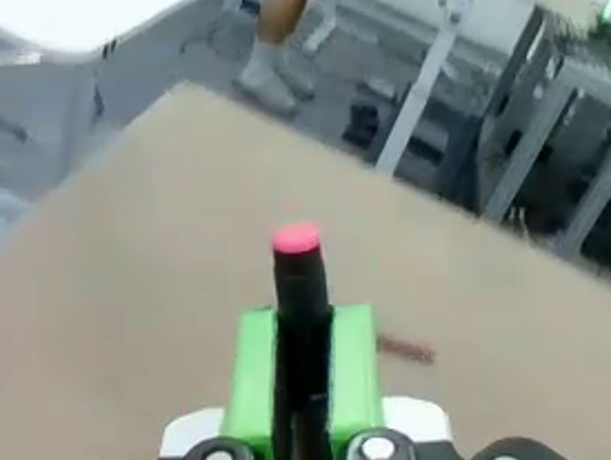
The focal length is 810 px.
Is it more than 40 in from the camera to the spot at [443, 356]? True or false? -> false
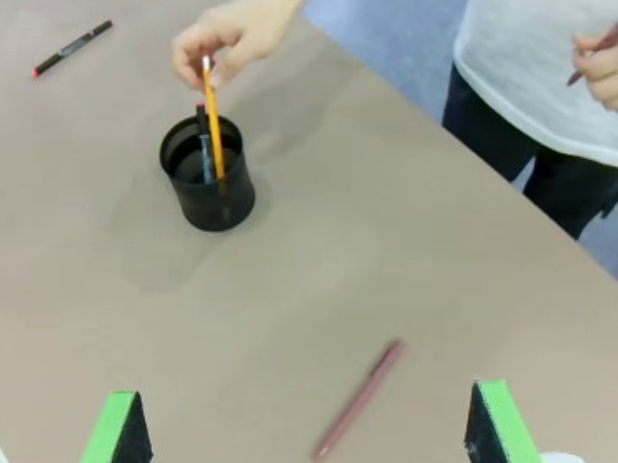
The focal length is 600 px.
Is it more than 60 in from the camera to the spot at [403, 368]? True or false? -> false
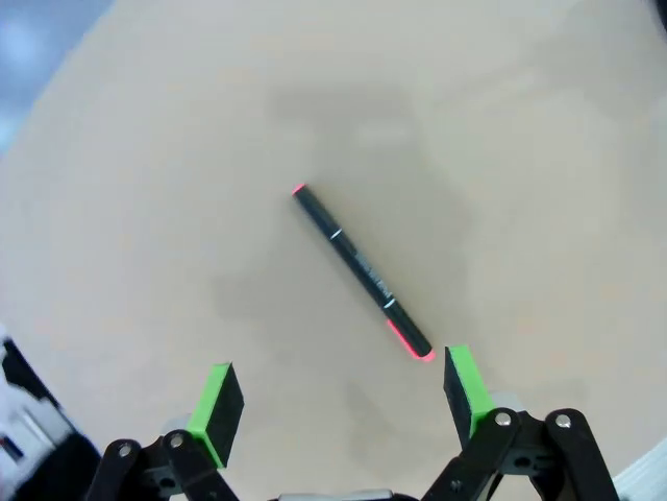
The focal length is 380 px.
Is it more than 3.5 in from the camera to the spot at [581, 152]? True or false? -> true
